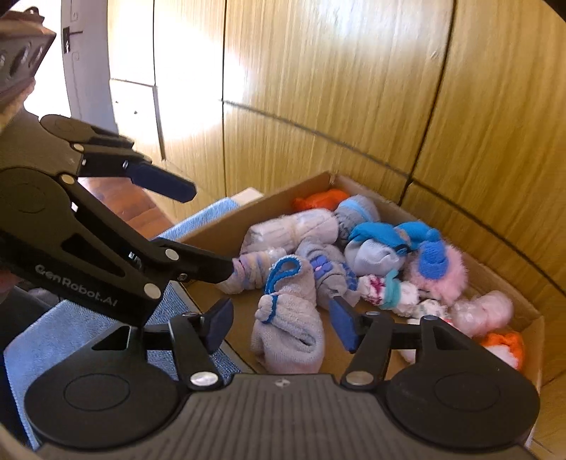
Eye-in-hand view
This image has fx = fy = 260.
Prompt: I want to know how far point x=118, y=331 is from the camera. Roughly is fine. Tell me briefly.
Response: Seen from the camera, point x=118, y=331 lies at a depth of 3 in.

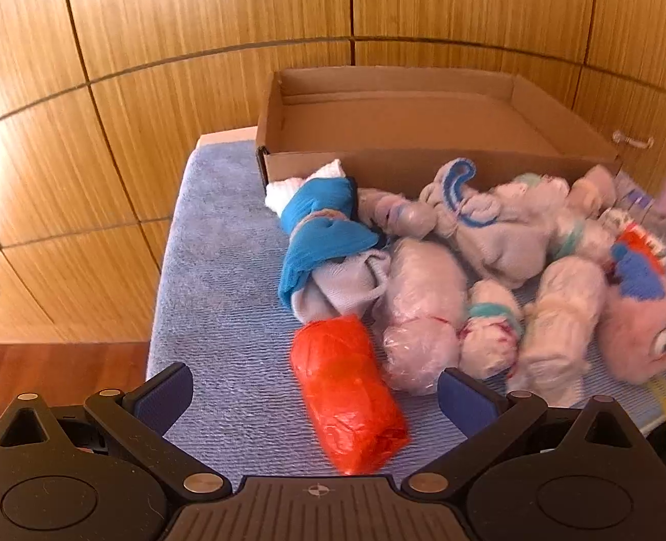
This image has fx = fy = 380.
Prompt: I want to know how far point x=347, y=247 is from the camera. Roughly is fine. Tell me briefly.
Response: Seen from the camera, point x=347, y=247 lies at a depth of 7 in.

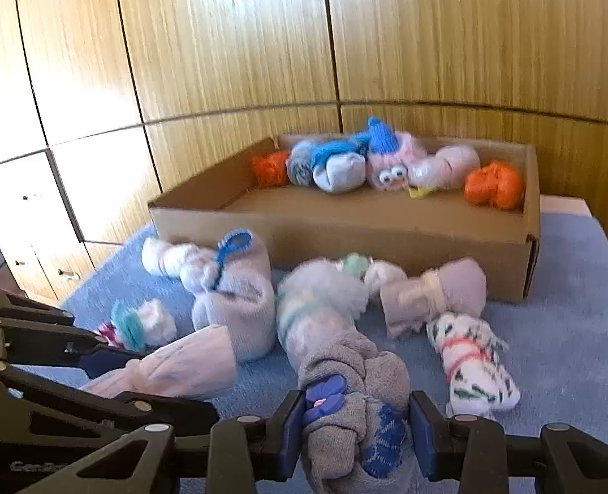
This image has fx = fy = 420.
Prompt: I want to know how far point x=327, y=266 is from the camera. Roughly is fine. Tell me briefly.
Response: Seen from the camera, point x=327, y=266 lies at a depth of 9 in.

